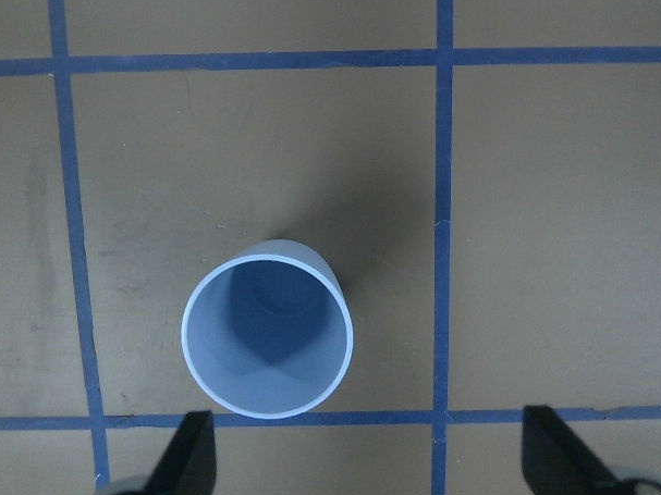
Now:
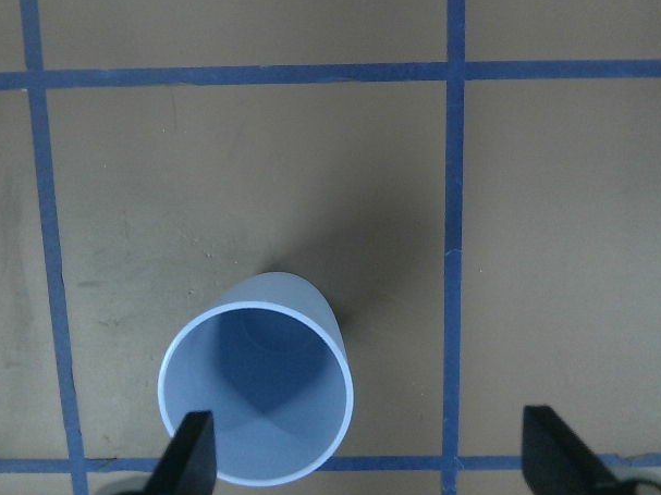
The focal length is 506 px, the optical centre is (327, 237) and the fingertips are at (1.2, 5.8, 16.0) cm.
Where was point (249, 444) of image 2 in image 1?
[259, 387]
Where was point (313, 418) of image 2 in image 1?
[315, 365]
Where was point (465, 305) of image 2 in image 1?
[454, 271]
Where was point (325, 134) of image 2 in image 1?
[325, 115]
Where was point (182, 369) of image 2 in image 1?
[200, 320]
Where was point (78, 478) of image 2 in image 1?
[98, 434]
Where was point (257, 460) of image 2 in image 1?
[267, 399]
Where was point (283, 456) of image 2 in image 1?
[290, 395]
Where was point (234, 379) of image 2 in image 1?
[245, 335]
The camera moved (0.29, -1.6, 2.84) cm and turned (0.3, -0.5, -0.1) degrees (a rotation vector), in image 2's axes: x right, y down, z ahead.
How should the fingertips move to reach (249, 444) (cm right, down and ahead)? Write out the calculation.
In image 1: (259, 387)
Lens distortion: small
With the camera's turn undone = (259, 387) rotated by (-0.3, 0.5, 0.1) degrees = (263, 390)
Parallax in y = 390 − 444 = -54 px
Pixels from centre = 390 − 237 = 153 px
Depth = (focal length × move down − pixels from centre × move ahead) ÷ parallax = (506 × (-1.6) − 153 × 2.84) ÷ (-54) = (-809.6 − 434.52) ÷ (-54) = -1244.12 ÷ (-54) = 23.0 cm
Right of the camera = (x − centre x) × depth ÷ focal length = (249 − 327) × 23.0 ÷ 506 = -3.5 cm
Down from the camera = (y − centre y) × depth ÷ focal length = (444 − 237) × 23.0 ÷ 506 = 9.4 cm
From the fingertips = (right, down, depth) − fingertips = (-3.5, 9.4, 23.0) − (1.2, 5.8, 16.0) = (-4.7, 3.6, 7.0) cm
Between the fingers? no
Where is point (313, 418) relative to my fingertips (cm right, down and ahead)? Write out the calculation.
In image 1: (315, 365)
Lens distortion: small
With the camera's turn undone = (315, 365) rotated by (-0.3, 0.5, 0.1) degrees = (319, 368)
Parallax in y = 368 − 418 = -50 px
Pixels from centre = 368 − 237 = 131 px
Depth = (focal length × move down − pixels from centre × move ahead) ÷ parallax = (506 × (-1.6) − 131 × 2.84) ÷ (-50) = (-809.6 − 372.04) ÷ (-50) = -1181.64 ÷ (-50) = 23.6 cm
Right of the camera = (x − centre x) × depth ÷ focal length = (313 − 327) × 23.6 ÷ 506 = -0.7 cm
Down from the camera = (y − centre y) × depth ÷ focal length = (418 − 237) × 23.6 ÷ 506 = 8.4 cm
From the fingertips = (right, down, depth) − fingertips = (-0.7, 8.4, 23.6) − (1.2, 5.8, 16.0) = (-1.9, 2.6, 7.6) cm
Between the fingers? no
